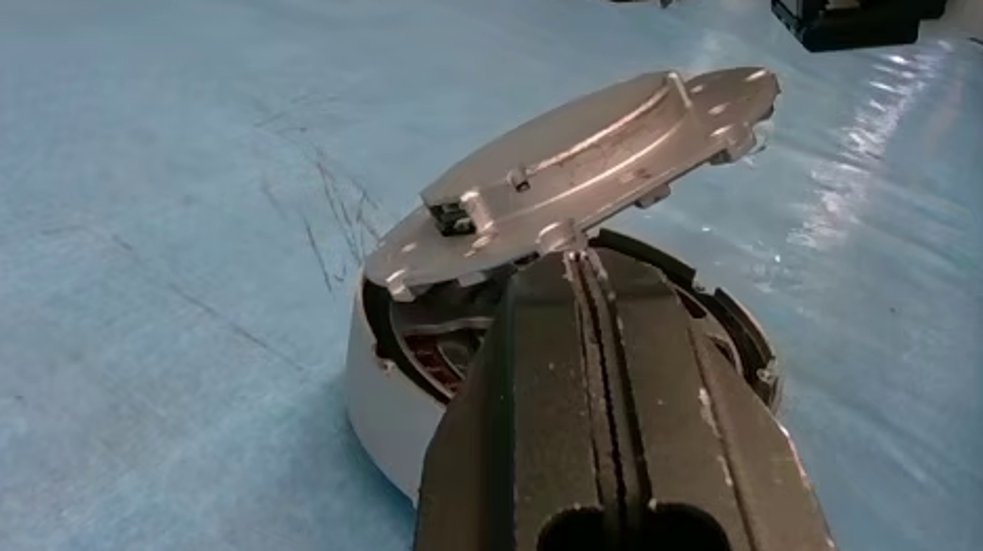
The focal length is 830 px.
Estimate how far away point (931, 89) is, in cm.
56.4
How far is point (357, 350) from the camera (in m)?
0.161
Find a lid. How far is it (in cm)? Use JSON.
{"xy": [610, 149], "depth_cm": 13.9}
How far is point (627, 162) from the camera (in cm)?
13.8
